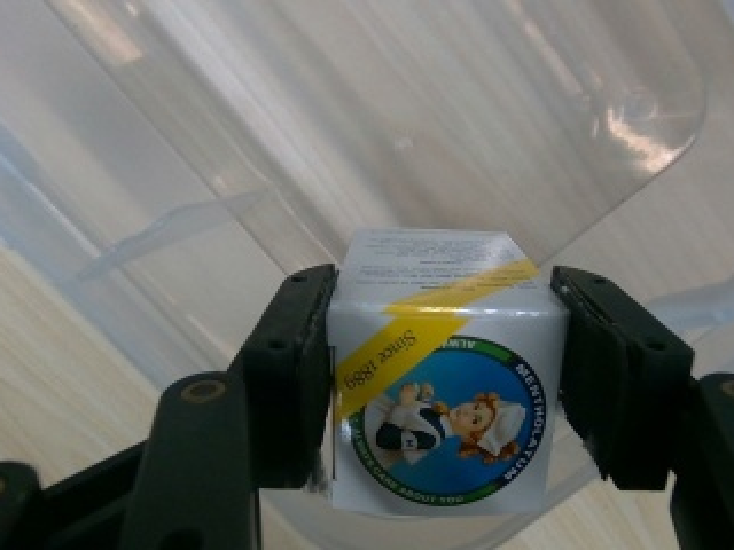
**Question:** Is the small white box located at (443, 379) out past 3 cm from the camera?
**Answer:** Yes

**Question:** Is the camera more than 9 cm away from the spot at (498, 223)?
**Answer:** Yes

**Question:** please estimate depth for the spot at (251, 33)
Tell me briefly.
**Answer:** Looks like 18.2 cm.

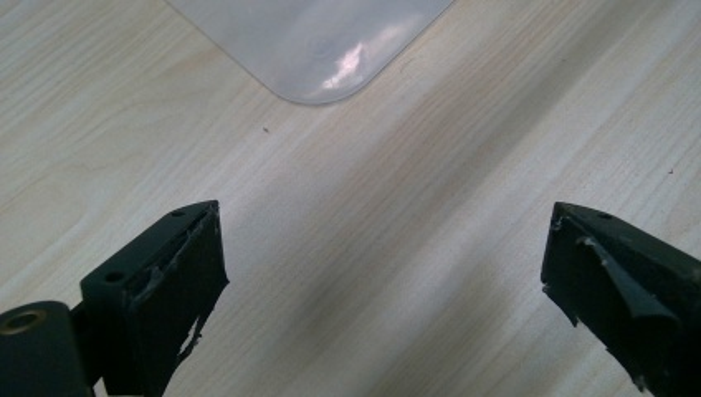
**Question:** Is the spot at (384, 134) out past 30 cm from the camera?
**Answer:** No

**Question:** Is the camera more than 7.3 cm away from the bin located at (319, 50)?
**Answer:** Yes

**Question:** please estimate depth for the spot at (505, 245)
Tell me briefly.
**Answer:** Looks like 12.5 cm.

